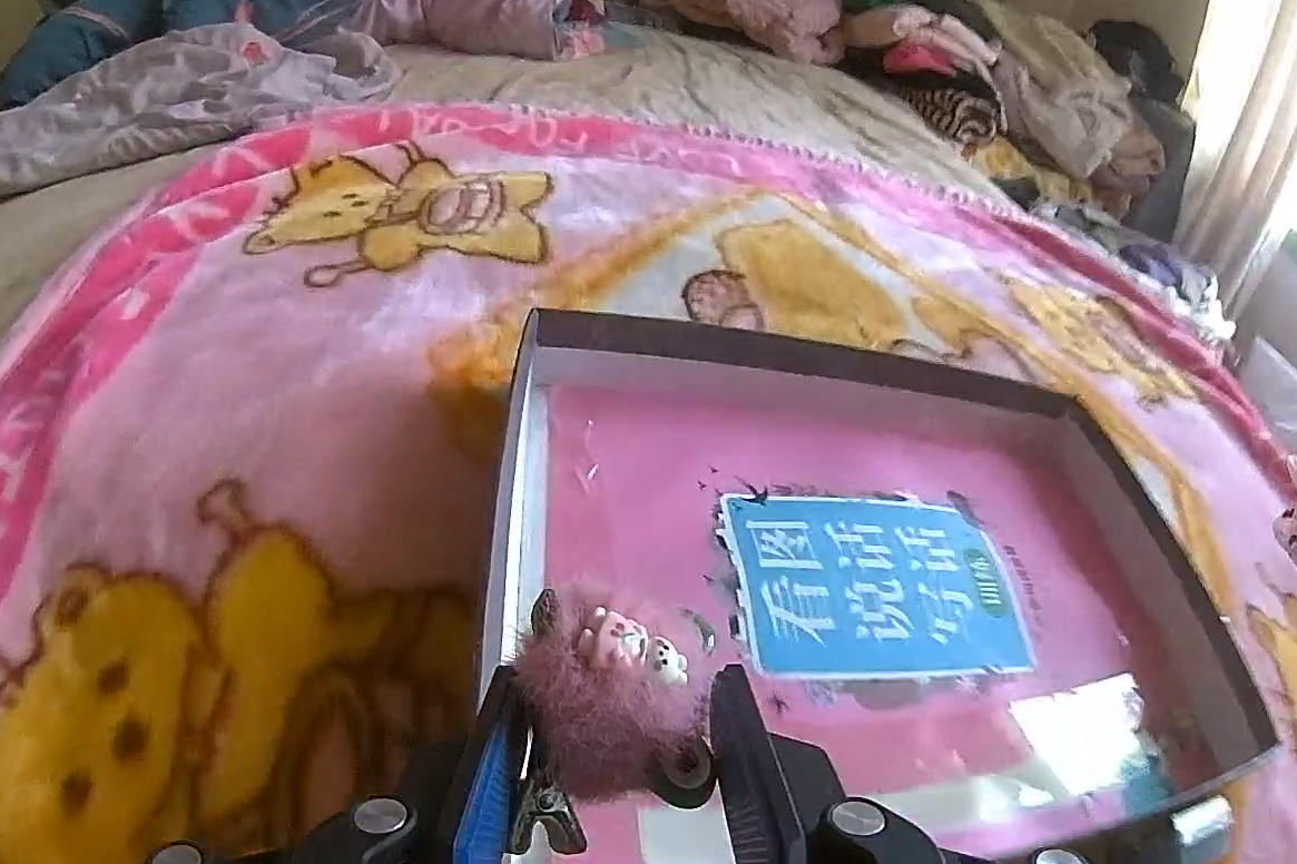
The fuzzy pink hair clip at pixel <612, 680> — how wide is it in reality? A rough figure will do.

Approx. 0.03 m

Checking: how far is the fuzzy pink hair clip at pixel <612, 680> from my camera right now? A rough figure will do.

Approx. 0.10 m

